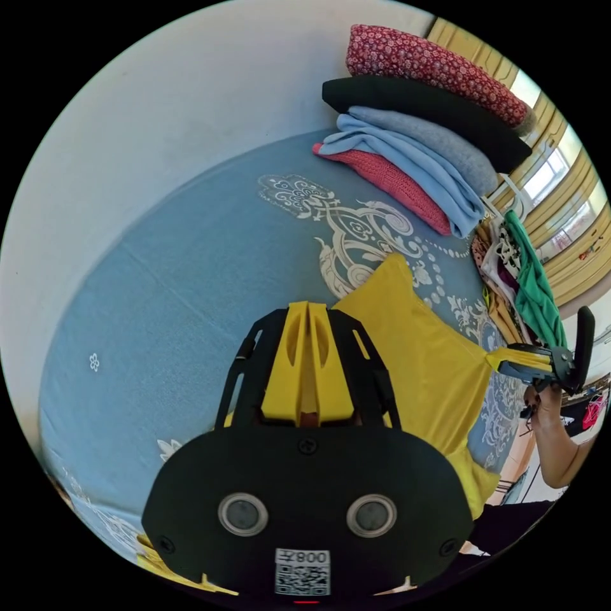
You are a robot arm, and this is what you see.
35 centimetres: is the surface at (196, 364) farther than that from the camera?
no
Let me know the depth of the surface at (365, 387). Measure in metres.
roughly 0.069 metres
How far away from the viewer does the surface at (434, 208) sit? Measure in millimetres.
roughly 256 millimetres
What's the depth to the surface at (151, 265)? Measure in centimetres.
roughly 17.8 centimetres
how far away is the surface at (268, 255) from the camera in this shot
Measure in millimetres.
roughly 213 millimetres
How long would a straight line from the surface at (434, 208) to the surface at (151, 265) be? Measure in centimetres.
roughly 47.2 centimetres
